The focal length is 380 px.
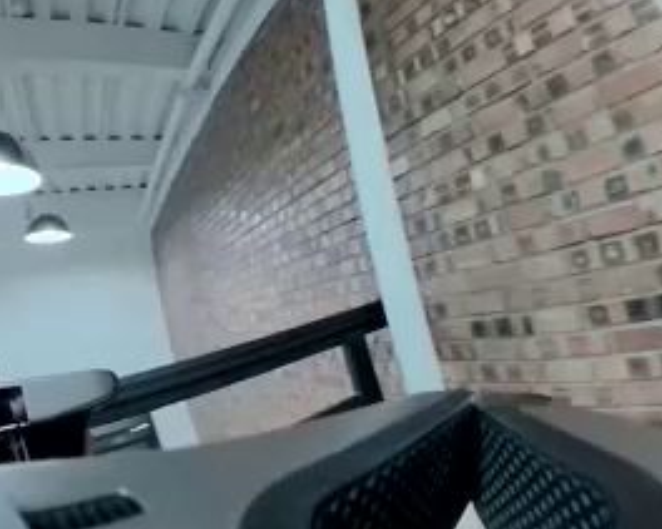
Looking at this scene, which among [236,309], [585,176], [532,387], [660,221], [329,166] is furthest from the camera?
[236,309]

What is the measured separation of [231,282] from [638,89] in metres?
2.31

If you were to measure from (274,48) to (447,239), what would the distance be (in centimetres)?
129.6

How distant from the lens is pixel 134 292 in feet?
16.52

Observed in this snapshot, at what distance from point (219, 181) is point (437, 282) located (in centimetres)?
184.1

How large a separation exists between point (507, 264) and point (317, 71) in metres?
1.02

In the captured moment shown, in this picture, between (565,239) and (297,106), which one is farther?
(297,106)

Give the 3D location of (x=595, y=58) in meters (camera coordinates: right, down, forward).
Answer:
(0.465, -0.378, 0.506)

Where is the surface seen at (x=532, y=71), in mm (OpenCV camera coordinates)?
(390, -394, 623)

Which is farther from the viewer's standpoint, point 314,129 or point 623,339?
point 314,129

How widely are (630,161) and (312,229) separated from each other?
46.20 inches

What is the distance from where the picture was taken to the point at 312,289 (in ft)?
5.22

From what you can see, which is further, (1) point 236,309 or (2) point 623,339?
(1) point 236,309

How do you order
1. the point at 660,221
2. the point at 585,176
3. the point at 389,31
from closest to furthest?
the point at 660,221
the point at 585,176
the point at 389,31

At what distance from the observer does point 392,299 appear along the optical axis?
0.91 meters

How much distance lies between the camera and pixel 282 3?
1.54m

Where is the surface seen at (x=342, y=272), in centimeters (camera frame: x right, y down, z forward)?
(3.8, 2.7, 138.1)

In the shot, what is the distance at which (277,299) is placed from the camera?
6.282 feet

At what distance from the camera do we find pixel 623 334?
0.57 meters

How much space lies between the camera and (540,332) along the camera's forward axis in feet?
2.40

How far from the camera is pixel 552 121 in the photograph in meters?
0.61

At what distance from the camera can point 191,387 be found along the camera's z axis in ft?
2.93

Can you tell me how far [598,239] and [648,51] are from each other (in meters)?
0.37
